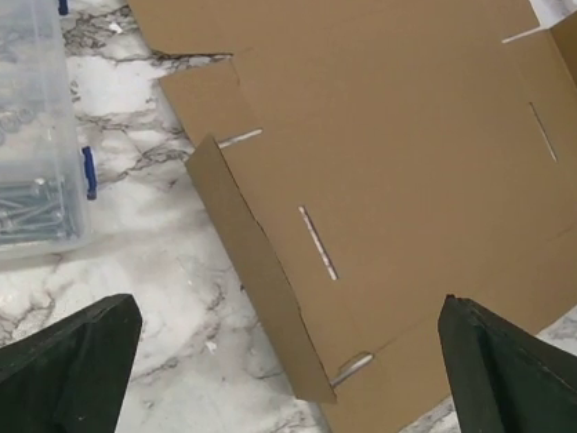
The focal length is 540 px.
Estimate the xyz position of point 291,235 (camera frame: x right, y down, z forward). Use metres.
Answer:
(0.003, 0.014, 0.390)

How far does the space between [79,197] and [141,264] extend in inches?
2.51

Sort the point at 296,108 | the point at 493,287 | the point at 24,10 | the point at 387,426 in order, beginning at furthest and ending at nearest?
the point at 493,287 > the point at 296,108 > the point at 387,426 > the point at 24,10

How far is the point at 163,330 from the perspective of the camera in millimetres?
347

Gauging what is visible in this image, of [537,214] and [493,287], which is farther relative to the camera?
[537,214]

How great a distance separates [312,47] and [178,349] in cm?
24.8

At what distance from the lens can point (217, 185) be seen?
1.103ft

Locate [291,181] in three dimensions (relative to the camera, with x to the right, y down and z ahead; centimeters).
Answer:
(0.3, -2.5, 39.8)

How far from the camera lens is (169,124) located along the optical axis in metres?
0.375

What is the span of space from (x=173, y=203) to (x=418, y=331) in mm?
207

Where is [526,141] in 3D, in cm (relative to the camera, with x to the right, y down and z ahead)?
(21.7, -6.8, 48.6)

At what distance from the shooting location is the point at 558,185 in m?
0.489

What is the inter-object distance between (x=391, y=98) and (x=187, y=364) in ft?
0.857

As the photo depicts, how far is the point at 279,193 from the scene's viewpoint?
393 mm

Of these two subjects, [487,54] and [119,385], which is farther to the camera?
[487,54]

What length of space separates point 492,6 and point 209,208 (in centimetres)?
34.0

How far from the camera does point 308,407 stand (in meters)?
0.369

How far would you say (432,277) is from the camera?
0.423m

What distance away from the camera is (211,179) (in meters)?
0.342

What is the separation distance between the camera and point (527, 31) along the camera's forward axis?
1.686ft

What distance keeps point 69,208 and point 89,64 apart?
0.362 feet

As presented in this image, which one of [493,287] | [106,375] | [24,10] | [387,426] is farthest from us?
[493,287]

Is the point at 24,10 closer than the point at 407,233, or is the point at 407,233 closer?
the point at 24,10
